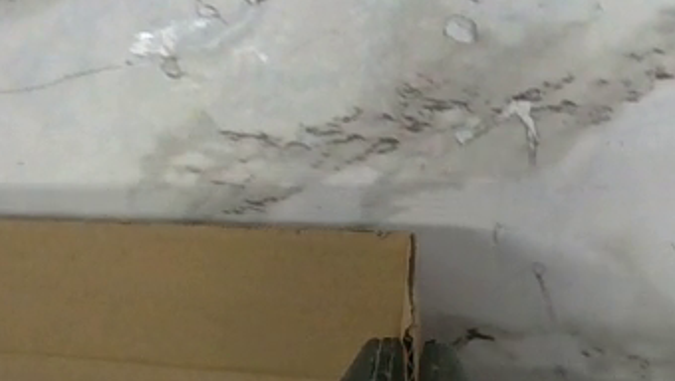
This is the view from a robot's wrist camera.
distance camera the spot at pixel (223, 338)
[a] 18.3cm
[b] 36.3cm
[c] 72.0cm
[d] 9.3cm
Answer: a
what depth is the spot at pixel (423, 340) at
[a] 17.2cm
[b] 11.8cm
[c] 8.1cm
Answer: a
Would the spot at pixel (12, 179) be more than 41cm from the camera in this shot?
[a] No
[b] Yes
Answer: a
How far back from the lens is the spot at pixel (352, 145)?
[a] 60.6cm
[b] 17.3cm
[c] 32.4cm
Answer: b
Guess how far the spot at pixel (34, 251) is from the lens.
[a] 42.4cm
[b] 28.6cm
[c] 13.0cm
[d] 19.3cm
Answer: d
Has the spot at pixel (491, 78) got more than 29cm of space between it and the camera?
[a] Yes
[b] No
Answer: b
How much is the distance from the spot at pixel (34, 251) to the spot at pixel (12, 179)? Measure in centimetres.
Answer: 1.7cm.
